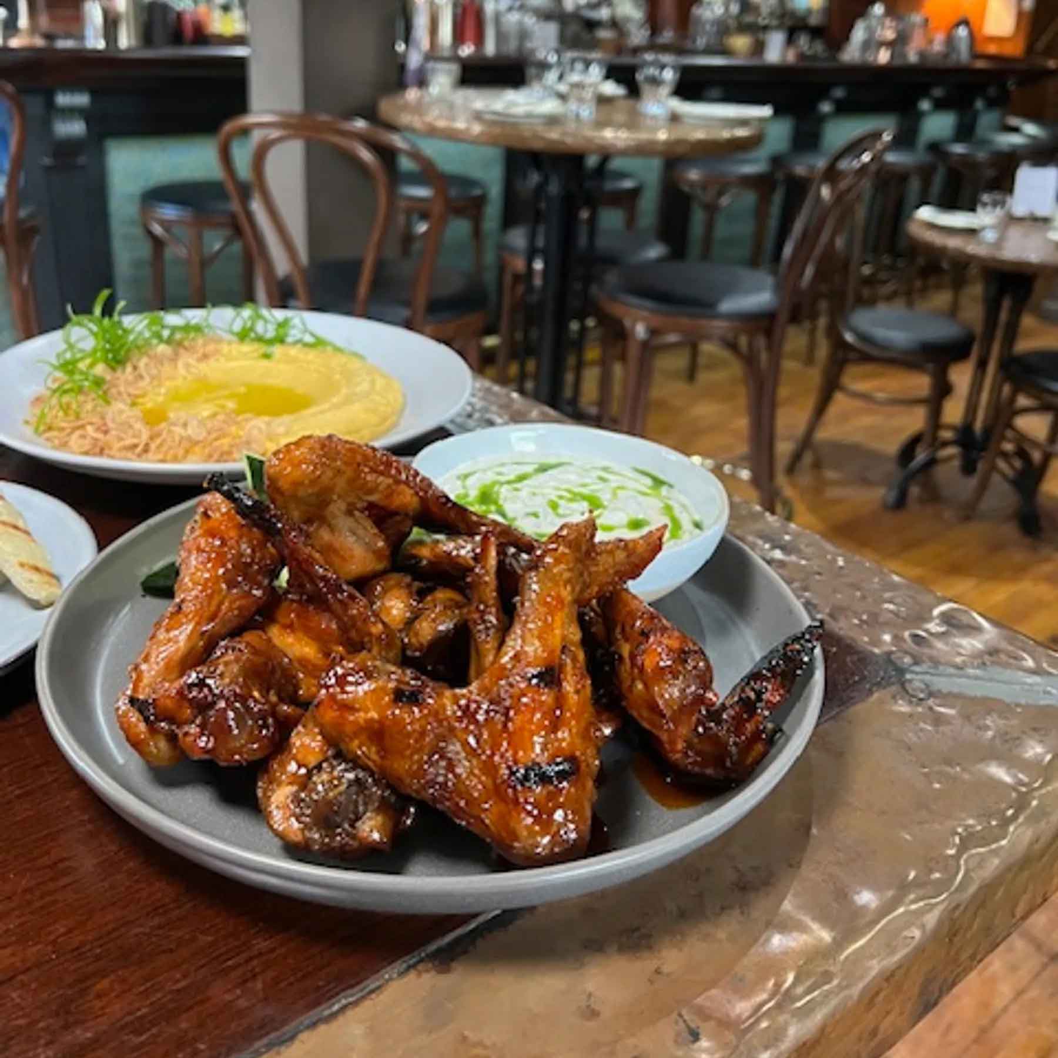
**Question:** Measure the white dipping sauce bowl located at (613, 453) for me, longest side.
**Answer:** 12.2 centimeters

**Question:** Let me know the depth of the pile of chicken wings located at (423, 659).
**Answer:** 57.9 centimeters

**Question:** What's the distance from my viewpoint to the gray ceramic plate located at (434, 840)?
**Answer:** 55.7 centimeters

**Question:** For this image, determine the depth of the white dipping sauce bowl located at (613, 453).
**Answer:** 70.0 centimeters

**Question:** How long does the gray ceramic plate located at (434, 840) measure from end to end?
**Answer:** 24.6 centimeters

